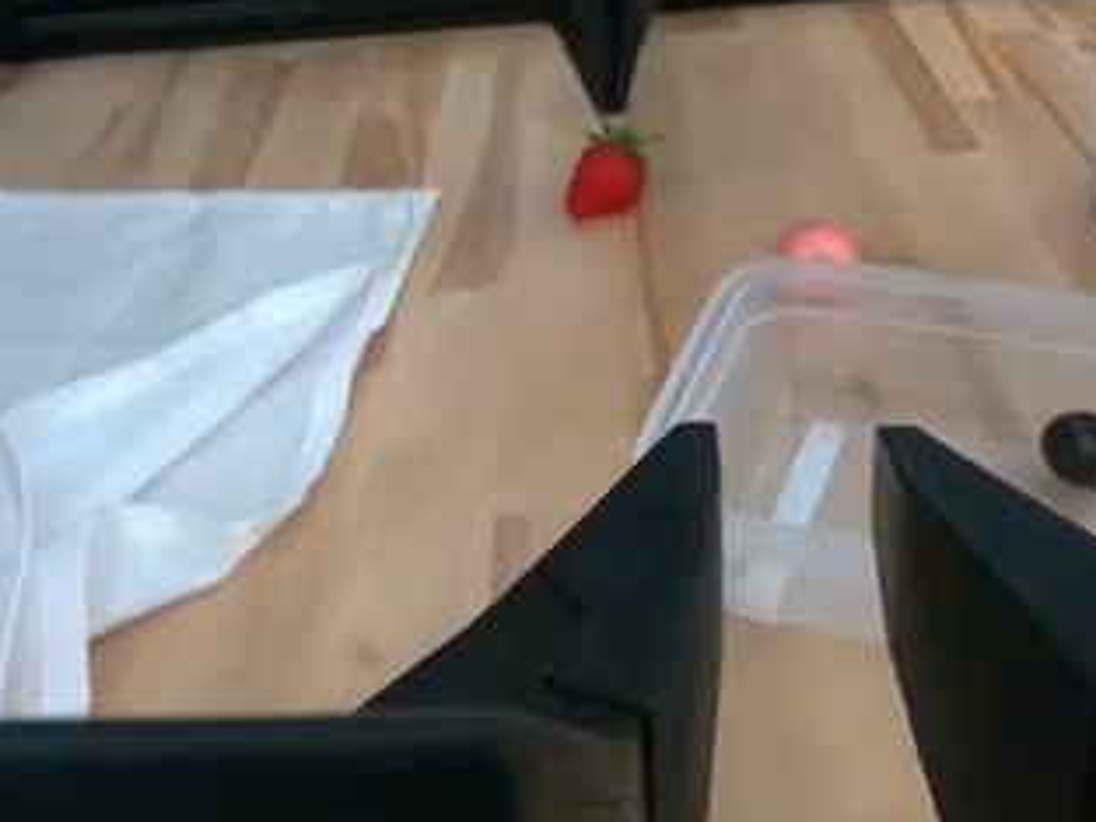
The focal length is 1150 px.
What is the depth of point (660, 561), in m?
0.076
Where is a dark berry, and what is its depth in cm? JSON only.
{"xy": [1083, 438], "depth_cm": 34.7}
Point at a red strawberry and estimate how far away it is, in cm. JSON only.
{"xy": [607, 173], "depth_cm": 49.5}
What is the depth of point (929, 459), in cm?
9.7
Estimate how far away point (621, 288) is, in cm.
46.1
